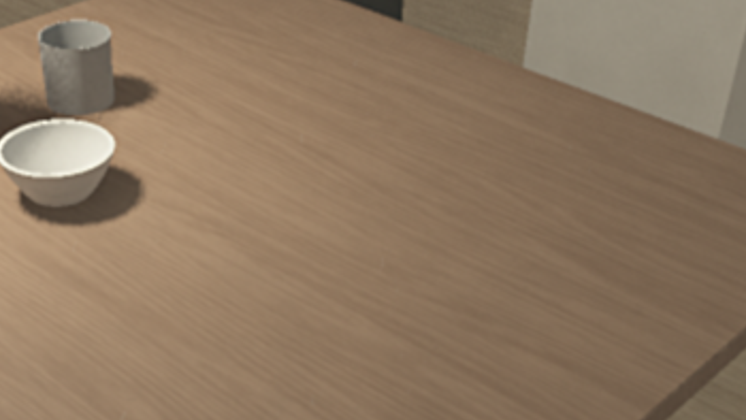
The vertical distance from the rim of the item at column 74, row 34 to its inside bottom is 73 mm.
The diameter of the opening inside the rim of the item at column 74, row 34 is 76 mm.
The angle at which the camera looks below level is 31 deg.
